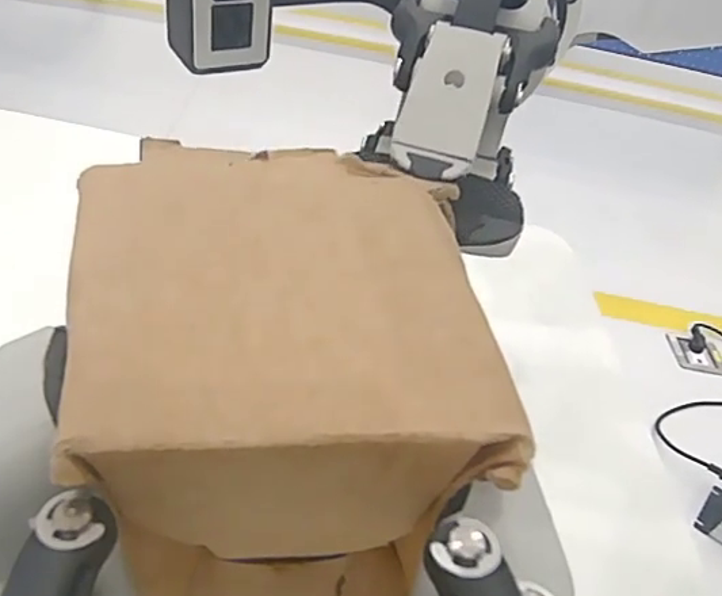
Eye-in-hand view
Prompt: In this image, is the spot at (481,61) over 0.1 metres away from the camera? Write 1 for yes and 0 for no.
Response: 1

